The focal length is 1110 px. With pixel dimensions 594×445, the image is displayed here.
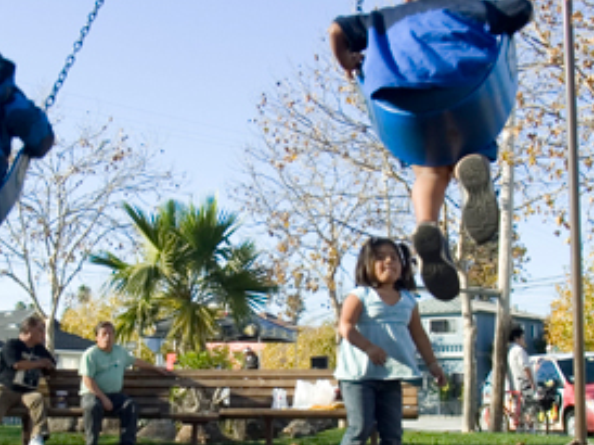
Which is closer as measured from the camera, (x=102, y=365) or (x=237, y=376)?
(x=102, y=365)

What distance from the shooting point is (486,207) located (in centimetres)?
491

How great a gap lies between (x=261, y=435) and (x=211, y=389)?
1475 millimetres

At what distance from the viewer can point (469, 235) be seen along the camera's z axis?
4.98 metres

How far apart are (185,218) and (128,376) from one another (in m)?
5.67

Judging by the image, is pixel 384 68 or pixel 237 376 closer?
pixel 384 68

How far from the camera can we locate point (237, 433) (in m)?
15.4

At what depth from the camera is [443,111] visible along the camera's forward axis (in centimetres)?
478

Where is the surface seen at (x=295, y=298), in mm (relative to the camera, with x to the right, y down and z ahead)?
(-37, 1919, 27916)

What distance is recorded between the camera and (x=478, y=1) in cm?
491

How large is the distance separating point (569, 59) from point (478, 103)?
9517 millimetres

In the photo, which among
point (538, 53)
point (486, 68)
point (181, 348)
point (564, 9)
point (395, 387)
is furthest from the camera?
point (181, 348)

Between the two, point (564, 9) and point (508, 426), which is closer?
point (564, 9)

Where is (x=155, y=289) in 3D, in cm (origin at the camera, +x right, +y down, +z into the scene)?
(-243, 115, 1883)

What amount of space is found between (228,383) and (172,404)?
845mm

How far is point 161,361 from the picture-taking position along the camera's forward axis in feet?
71.6

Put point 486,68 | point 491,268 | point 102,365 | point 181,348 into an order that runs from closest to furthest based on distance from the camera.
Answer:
point 486,68, point 102,365, point 181,348, point 491,268

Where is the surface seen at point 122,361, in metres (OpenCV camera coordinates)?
(-1.89, 1.50, 11.82)

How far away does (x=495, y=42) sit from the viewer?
190 inches

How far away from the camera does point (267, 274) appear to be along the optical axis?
19992 millimetres

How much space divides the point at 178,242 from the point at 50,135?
13811mm

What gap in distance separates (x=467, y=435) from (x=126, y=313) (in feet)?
20.9

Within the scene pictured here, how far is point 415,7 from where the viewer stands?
16.2 ft
